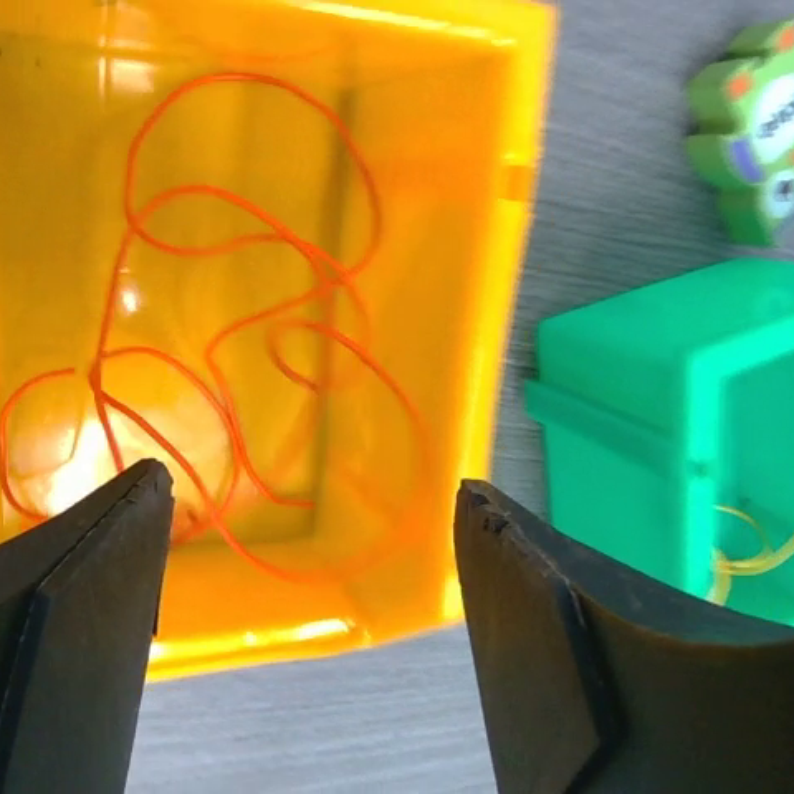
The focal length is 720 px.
The TCP must translate sideways to align with the orange bin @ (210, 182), by 28 millimetres to the left.
In the left-right direction, the green owl tile is displaced from the claw by 162 millimetres to the right.
Depth-wise, along the approach, the green owl tile lies in front of the fingers by 149 millimetres.
